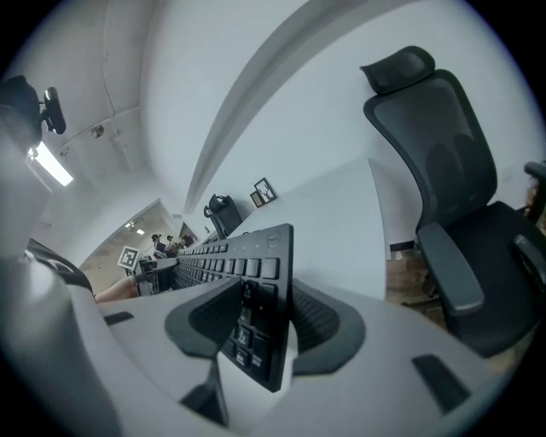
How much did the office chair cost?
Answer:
Can't tell from the photo.
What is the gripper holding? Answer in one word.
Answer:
Keyboard
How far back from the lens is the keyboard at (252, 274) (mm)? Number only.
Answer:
106
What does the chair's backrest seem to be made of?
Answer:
Black mesh fabric
